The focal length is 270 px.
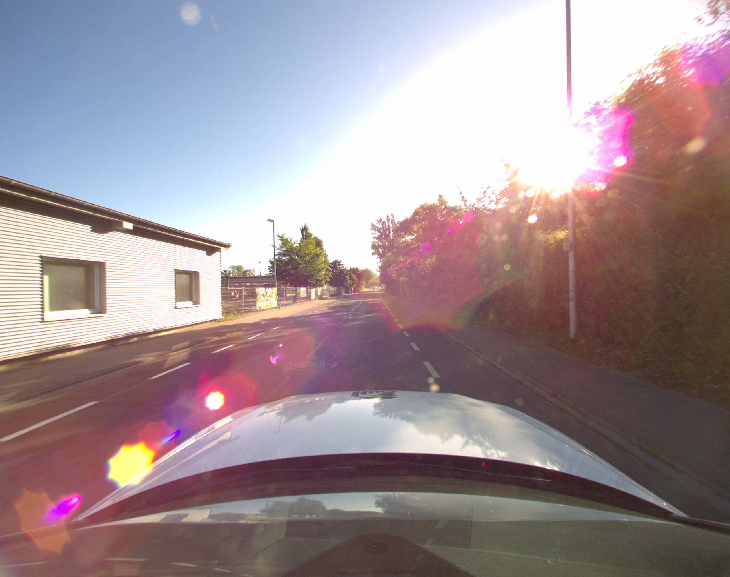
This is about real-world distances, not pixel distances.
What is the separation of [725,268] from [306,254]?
95.3 feet

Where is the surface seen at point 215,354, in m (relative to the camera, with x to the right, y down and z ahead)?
(-3.66, 1.59, 6.49)

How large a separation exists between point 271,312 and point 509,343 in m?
15.0

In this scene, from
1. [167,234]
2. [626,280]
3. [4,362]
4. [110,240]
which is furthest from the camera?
[167,234]

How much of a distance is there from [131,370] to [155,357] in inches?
52.4

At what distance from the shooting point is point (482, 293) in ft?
41.2

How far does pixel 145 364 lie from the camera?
612cm

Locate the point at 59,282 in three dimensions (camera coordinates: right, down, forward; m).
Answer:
(-7.99, -0.12, 7.01)

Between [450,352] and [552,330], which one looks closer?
[450,352]

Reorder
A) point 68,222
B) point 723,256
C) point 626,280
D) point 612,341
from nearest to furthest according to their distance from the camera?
point 723,256 < point 626,280 < point 612,341 < point 68,222

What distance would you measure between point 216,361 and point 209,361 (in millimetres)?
167

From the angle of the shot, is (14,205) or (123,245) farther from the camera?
(123,245)

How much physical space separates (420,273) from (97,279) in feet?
65.1

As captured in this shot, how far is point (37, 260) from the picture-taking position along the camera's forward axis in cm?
613

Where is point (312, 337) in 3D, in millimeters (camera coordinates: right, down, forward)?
(-1742, 1515, 8310)

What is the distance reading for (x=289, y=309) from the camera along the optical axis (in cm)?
2055

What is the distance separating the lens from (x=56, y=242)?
6.50 meters

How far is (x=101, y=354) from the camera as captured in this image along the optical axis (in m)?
7.04

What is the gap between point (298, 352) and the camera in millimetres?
6405

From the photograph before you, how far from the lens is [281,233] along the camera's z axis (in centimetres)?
2879

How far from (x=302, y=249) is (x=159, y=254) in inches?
732

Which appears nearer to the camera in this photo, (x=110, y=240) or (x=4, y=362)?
(x=4, y=362)

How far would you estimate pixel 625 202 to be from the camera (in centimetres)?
470
